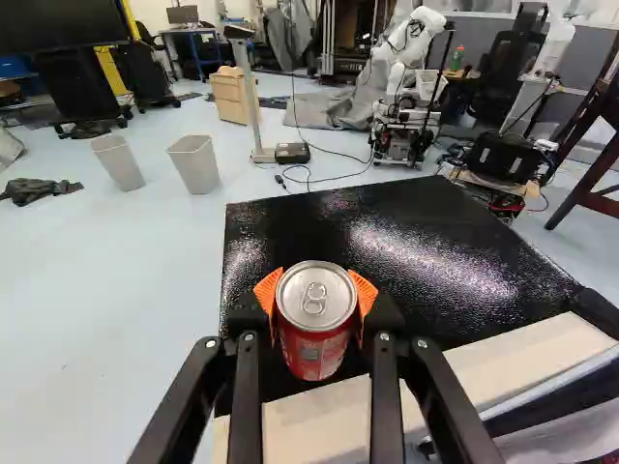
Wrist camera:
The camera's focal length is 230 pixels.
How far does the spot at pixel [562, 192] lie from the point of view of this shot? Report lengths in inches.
78.9 in
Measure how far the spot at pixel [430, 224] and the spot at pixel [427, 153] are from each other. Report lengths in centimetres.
261.7 cm
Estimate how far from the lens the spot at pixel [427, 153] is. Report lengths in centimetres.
260.1 cm
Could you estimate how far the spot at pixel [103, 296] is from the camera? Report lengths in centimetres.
122.0 cm
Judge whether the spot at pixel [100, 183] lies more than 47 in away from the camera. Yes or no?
yes
